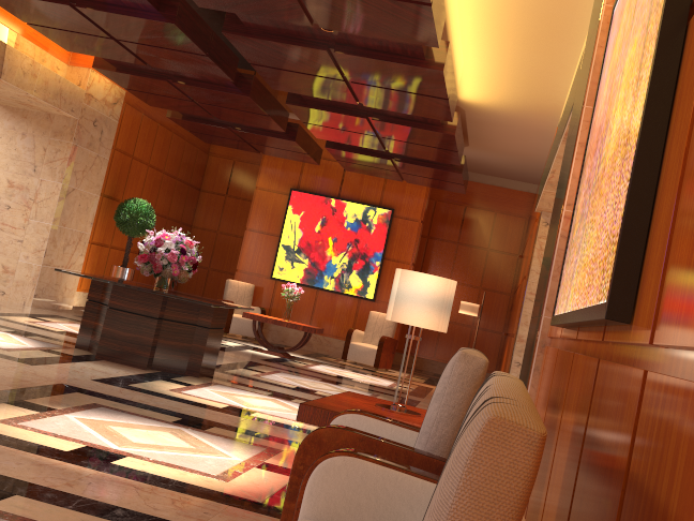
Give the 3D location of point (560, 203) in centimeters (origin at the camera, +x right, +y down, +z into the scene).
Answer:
(125, -34, 555)

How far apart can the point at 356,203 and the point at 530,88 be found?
605 cm

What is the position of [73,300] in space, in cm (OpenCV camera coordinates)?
(-421, 61, 1467)

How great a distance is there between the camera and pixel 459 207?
63.9 feet

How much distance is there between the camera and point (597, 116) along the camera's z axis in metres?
3.87

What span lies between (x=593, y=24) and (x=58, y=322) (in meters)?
8.34

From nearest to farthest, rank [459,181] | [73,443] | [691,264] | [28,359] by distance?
[691,264]
[73,443]
[28,359]
[459,181]

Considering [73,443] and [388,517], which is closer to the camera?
[388,517]

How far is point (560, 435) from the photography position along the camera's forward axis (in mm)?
3300

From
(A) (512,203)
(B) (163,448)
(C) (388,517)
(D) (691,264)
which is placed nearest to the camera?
(D) (691,264)

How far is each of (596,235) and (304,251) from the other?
14.8m

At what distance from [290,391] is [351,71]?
11.0 feet

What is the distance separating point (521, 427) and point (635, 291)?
0.89 meters

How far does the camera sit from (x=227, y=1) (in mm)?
7908

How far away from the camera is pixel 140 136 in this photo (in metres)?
16.6

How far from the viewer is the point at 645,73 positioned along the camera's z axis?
2.36 metres

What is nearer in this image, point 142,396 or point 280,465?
point 280,465

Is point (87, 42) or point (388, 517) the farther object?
point (87, 42)

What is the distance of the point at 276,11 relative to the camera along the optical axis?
7877 mm

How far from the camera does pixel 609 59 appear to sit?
3772mm

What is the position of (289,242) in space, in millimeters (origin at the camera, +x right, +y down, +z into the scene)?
(-1065, -333, 17668)

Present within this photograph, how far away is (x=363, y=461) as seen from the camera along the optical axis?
9.72 feet

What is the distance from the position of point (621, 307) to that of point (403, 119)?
964 cm
